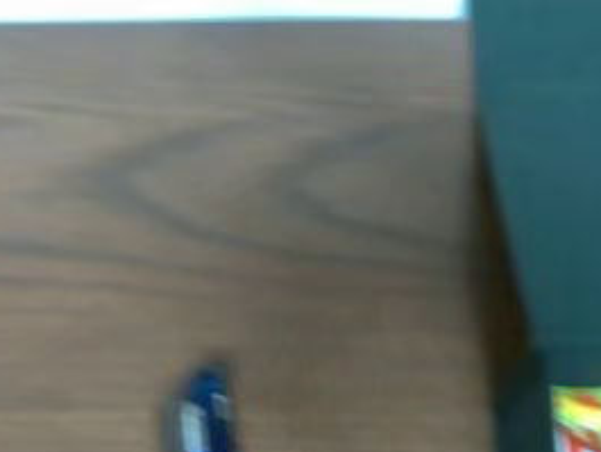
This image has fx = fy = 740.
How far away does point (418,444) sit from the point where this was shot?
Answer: Roughly 11.7 in from the viewpoint.
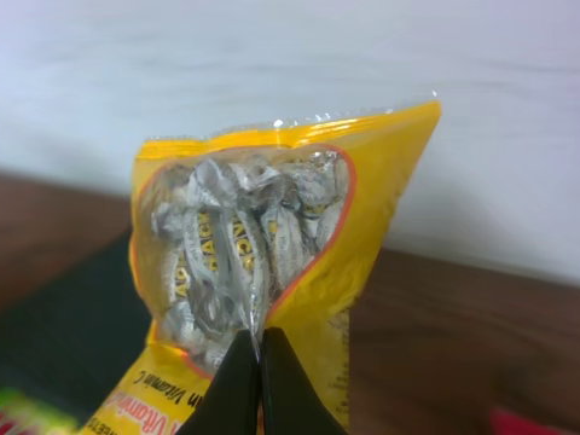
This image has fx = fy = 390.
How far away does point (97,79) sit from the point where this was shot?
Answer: Roughly 14.8 in from the viewpoint.
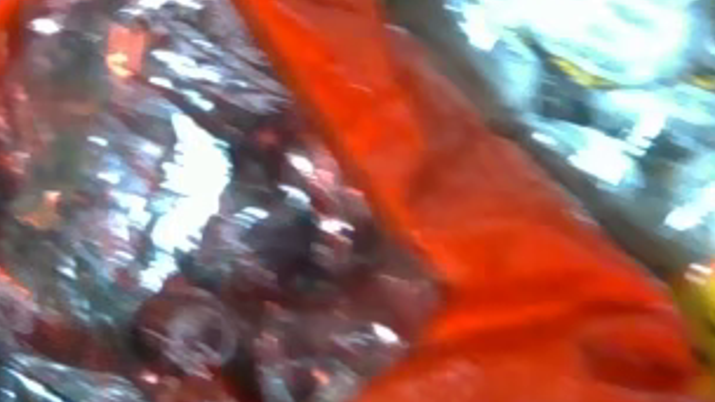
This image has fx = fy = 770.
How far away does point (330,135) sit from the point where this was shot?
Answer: Roughly 3.7 in from the viewpoint.
